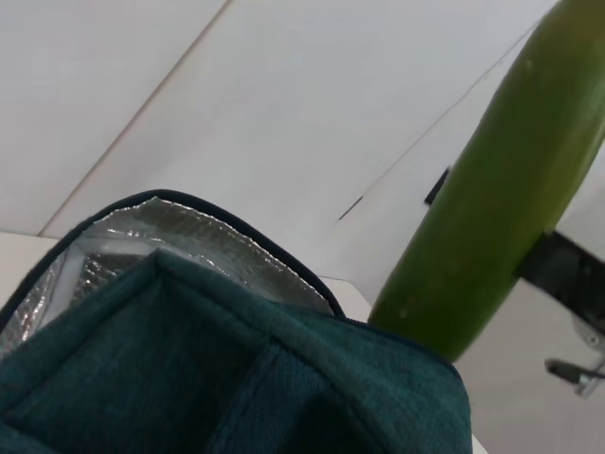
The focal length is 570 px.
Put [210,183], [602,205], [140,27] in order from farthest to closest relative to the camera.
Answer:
[602,205] → [210,183] → [140,27]

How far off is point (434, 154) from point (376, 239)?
169mm

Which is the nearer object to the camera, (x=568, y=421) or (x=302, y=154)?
(x=302, y=154)

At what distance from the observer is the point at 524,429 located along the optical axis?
1.603 metres

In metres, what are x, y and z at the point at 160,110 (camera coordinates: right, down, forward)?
(-0.100, -0.088, 0.427)

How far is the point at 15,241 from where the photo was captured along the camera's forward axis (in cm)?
44.1

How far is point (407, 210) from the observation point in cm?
83.7

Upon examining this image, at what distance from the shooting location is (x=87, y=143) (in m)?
0.414

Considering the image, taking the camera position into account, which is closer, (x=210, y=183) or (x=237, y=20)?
(x=237, y=20)

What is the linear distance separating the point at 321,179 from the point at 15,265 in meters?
0.323

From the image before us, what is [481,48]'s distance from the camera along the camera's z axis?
61.0cm

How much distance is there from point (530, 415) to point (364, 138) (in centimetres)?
128.8

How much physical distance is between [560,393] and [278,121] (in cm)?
139.5

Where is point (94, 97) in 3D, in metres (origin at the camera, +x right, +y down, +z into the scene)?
(-0.135, -0.088, 0.387)

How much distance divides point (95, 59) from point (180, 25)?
0.059m

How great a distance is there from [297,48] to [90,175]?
18.8 cm

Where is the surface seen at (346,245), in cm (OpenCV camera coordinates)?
(7.1, 2.2, 81.3)

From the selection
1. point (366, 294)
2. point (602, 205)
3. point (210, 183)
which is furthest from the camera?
point (602, 205)

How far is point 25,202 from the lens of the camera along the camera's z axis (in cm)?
42.6

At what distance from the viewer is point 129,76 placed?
0.389m

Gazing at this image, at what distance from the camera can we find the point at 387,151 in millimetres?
667

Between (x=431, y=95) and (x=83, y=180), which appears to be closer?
(x=83, y=180)

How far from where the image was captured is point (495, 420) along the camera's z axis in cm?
162.3
